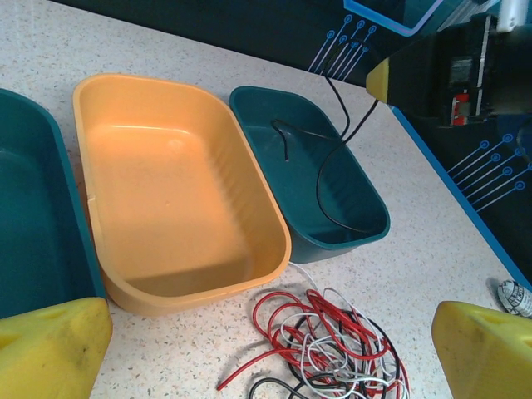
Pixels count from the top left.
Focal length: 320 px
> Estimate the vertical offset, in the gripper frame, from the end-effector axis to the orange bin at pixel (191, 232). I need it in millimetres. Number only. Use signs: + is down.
107
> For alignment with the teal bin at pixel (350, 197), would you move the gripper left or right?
right
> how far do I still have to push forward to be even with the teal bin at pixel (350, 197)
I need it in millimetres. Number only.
331
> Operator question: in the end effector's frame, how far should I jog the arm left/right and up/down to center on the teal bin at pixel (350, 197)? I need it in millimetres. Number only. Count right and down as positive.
(108, 127)
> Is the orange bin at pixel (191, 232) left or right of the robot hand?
left
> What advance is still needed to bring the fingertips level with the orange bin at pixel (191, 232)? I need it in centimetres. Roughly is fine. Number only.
21
